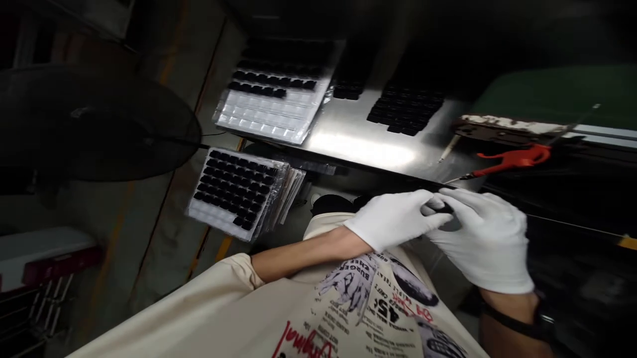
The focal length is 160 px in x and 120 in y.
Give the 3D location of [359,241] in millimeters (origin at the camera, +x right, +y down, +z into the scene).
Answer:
(56, 106, 203)

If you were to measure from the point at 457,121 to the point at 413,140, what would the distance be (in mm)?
164

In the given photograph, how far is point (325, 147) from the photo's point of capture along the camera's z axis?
0.638m

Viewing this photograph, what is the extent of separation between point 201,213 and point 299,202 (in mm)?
685

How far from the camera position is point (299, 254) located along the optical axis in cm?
23.6

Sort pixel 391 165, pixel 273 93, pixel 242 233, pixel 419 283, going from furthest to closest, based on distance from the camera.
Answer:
pixel 242 233
pixel 273 93
pixel 391 165
pixel 419 283

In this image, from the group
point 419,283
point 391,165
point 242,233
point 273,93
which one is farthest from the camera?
point 242,233

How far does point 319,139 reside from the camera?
64.1 centimetres

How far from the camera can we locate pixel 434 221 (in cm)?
21.7

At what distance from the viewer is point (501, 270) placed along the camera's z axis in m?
0.186

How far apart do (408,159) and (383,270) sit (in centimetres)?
52.8

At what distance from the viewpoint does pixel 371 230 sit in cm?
20.0

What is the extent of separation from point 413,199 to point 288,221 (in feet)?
4.021

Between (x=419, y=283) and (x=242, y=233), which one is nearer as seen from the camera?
(x=419, y=283)

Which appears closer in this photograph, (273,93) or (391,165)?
(391,165)

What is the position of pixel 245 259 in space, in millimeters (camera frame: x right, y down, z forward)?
(-121, 180, 266)

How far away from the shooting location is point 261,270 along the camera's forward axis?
9.79 inches

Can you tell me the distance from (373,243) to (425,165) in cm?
53.1

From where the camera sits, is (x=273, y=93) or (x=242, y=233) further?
(x=242, y=233)

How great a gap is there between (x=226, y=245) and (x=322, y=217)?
189.2cm

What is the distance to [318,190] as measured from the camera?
4.818 feet

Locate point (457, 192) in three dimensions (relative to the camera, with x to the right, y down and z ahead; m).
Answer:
(0.212, 0.024, 0.232)

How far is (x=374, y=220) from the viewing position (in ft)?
0.674
